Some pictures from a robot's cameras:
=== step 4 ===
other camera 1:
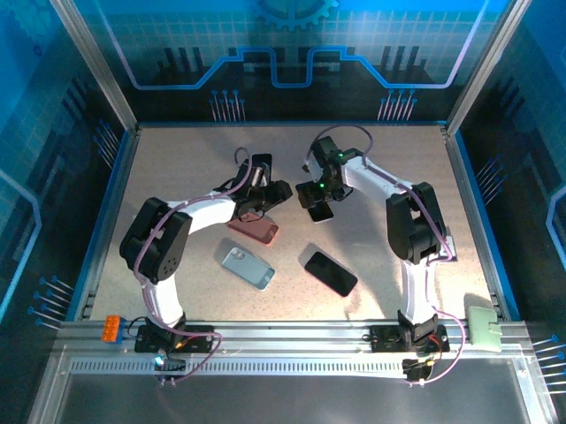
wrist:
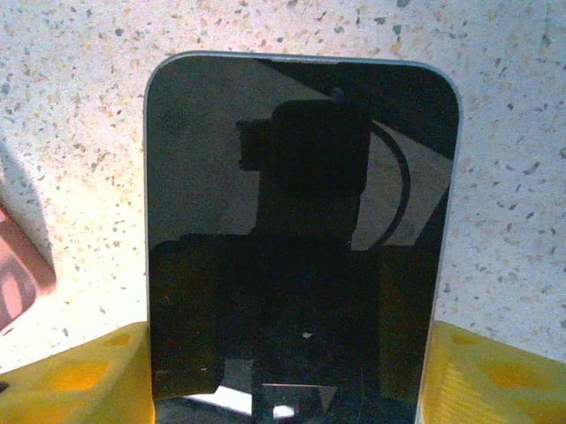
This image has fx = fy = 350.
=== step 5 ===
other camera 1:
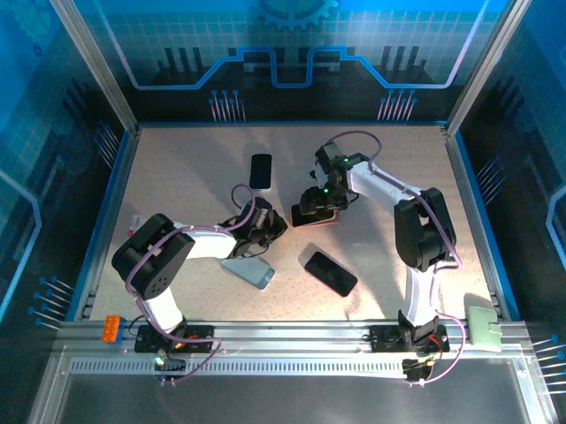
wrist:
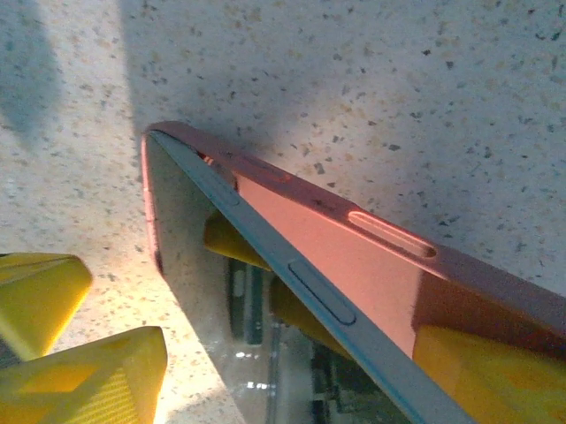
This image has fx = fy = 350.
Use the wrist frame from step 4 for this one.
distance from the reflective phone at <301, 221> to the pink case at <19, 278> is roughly 0.17 metres
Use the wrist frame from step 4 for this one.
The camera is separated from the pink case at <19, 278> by 0.17 metres.
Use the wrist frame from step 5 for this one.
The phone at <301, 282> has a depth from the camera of 0.07 metres.
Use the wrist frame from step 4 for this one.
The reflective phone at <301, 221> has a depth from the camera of 0.08 metres.
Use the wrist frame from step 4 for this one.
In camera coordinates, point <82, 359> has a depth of 0.07 metres.
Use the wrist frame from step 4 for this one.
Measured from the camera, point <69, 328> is 0.17 metres away.
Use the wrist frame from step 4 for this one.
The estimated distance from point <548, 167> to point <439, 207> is 0.07 metres.
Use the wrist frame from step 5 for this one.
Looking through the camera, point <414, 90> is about 0.12 metres away.
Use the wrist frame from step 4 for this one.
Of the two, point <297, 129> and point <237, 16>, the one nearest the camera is point <297, 129>.
